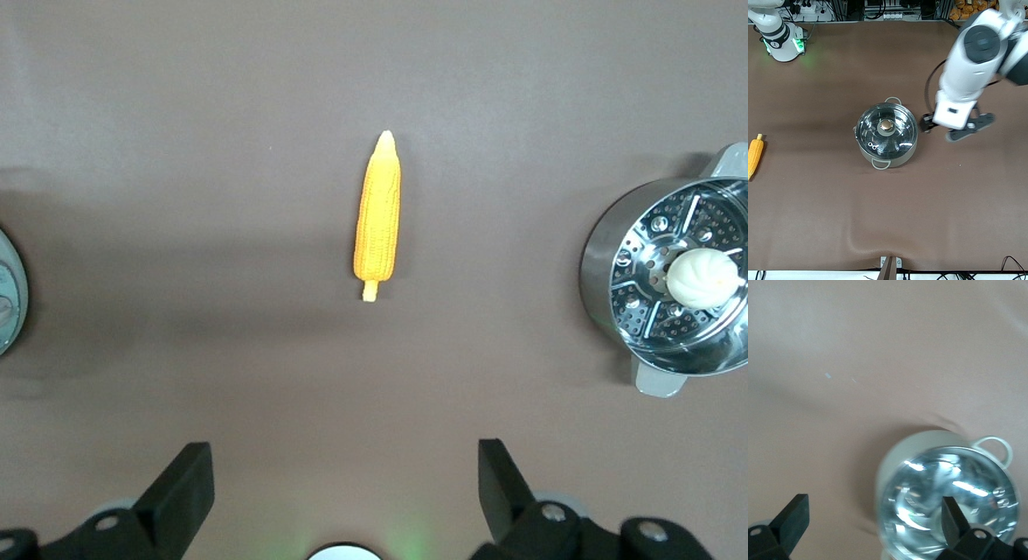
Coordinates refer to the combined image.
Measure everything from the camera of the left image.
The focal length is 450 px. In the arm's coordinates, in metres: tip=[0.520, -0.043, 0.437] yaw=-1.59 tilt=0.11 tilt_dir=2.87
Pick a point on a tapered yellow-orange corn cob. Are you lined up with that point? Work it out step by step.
Tapered yellow-orange corn cob: at (377, 216)
Spot straight below the gripper: (373, 259)
Gap right in the image ≈ 0.007 m
Gap up in the image ≈ 0.052 m
Image right, in the arm's axes = (cos(yaw), sin(yaw)) = (cos(-1.59), sin(-1.59)) = (-0.019, -1.000)
Image up, in the arm's axes = (-sin(yaw), cos(yaw)) = (1.000, -0.019)
Move = gap right × image right + gap up × image up = 0.007 × (-0.019, -1.000) + 0.052 × (1.000, -0.019) = (0.052, -0.008) m
Target = tip + move = (0.520, -0.043) + (0.052, -0.008) = (0.572, -0.051) m
Distance to move = √(0.052² + (-0.008)²) = 0.053 m
Lined up (within 0.02 m)? 0.053 ≥ 0.02, so no
